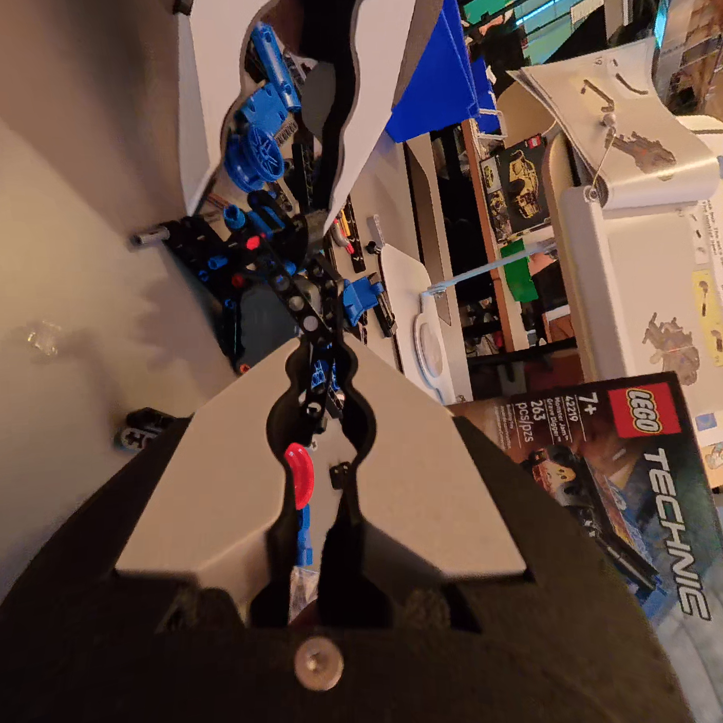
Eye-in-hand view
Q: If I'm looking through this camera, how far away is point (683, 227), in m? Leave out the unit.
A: 0.403
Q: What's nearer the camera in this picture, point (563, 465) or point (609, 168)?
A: point (563, 465)
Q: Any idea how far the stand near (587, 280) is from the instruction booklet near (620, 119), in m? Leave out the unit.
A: 0.163
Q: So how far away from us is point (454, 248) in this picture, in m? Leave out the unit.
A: 2.000
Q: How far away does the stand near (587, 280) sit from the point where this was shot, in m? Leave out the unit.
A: 0.368
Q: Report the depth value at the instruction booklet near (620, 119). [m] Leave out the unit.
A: 0.408
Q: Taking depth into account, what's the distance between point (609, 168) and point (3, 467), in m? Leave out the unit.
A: 0.442
